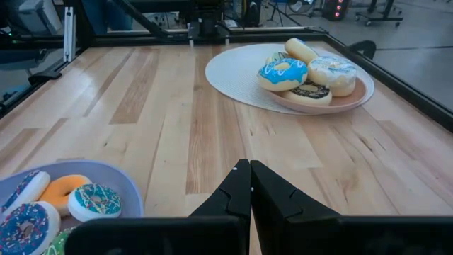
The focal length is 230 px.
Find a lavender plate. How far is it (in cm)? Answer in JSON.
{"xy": [104, 174], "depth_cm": 26.3}
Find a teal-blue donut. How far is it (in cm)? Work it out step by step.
Position in the image: (293, 74)
Endpoints: (259, 71), (307, 70)
Size in the image = √((307 - 259)² + (71 - 70)²) = 48 px
Actual size ≈ 8.0 cm
Depth = focal length × actual size / size in the image = 230 × 8.0 / 48 = 38.3 cm
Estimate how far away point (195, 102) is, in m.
0.424
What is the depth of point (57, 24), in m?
2.007
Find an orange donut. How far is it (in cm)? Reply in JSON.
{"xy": [55, 195], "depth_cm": 23.4}
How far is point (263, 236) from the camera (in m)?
0.081
